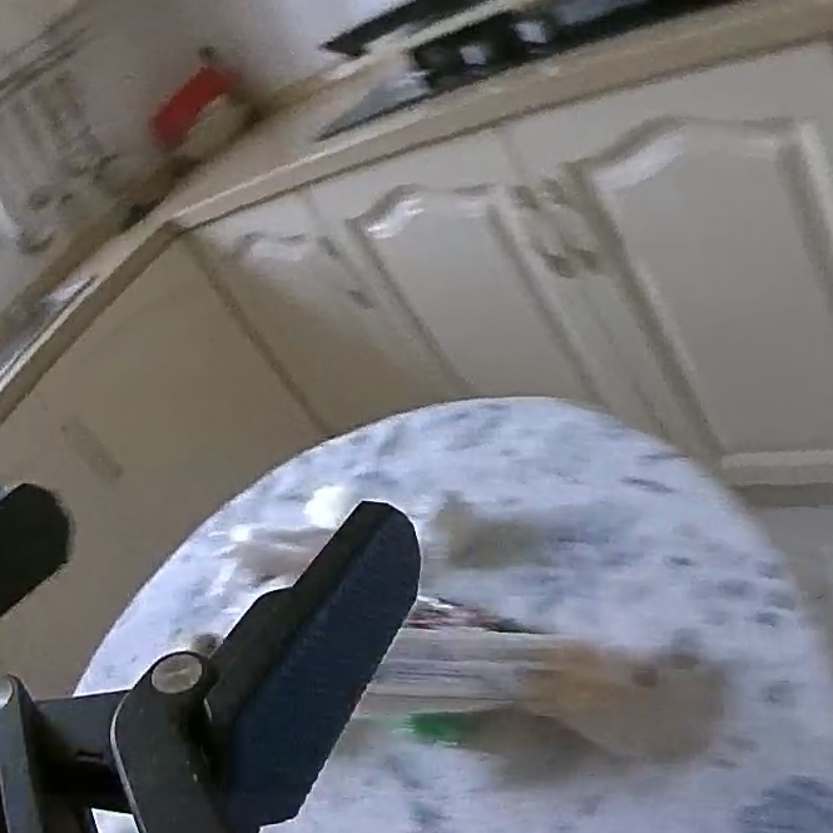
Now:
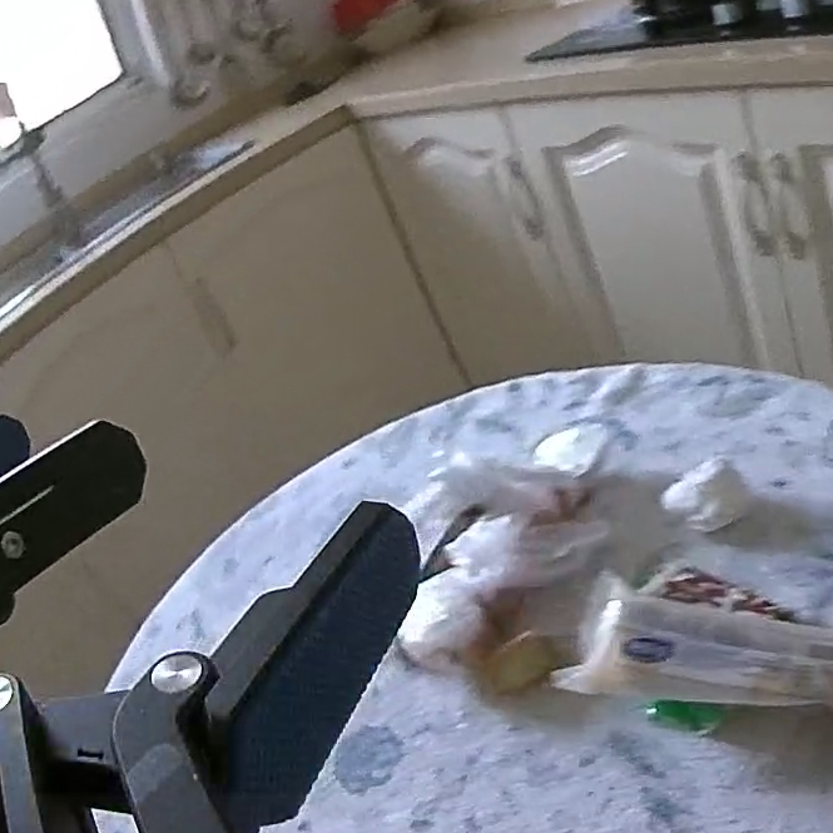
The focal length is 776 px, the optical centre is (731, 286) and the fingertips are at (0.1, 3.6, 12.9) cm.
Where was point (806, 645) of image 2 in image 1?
[500, 651]
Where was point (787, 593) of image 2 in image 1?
[512, 603]
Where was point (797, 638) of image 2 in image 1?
[493, 645]
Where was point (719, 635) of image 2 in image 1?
[431, 653]
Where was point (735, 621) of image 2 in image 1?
[442, 639]
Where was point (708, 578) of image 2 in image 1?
[447, 601]
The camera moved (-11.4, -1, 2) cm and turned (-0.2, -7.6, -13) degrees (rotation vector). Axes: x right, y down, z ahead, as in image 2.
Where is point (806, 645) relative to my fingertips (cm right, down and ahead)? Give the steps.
Same point in image 1: (500, 651)
Lens distortion: too large to triangulate
Estimated depth ≈ 26.4 cm
Right of the camera ≈ 2.8 cm
Down from the camera ≈ 13.3 cm
Offset = (right, down, depth) - fingertips = (2.8, 13.3, 26.4) - (0.1, 3.6, 12.9) = (2.7, 9.7, 13.5) cm
Between the fingers? no
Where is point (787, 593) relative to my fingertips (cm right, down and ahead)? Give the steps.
Same point in image 1: (512, 603)
Lens distortion: too large to triangulate
Estimated depth ≈ 33.0 cm
Right of the camera ≈ 2.5 cm
Down from the camera ≈ 13.9 cm
Offset = (right, down, depth) - fingertips = (2.5, 13.9, 33.0) - (0.1, 3.6, 12.9) = (2.4, 10.3, 20.1) cm
Between the fingers? no
